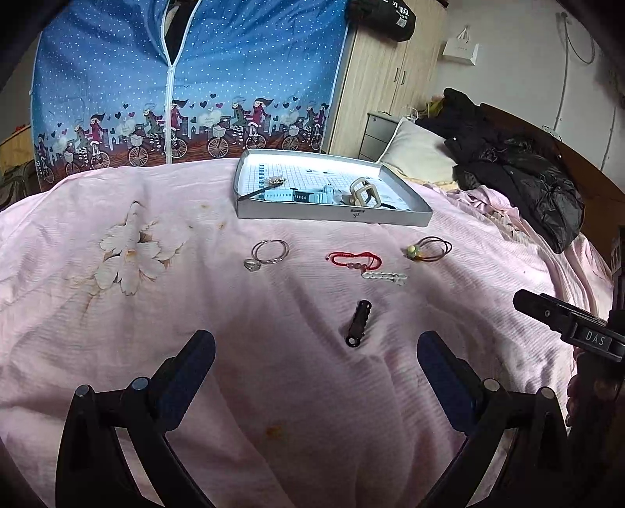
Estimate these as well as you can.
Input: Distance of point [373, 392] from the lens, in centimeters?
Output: The depth is 15.2 centimeters.
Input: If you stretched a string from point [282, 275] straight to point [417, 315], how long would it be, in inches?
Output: That's roughly 6.2 inches.
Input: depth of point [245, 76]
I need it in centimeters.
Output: That's 74.0 centimeters.
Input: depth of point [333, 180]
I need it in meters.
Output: It's roughly 0.499 meters from the lens.
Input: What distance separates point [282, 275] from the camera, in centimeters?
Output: Approximately 26.5 centimeters.
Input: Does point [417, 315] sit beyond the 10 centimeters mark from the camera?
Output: yep
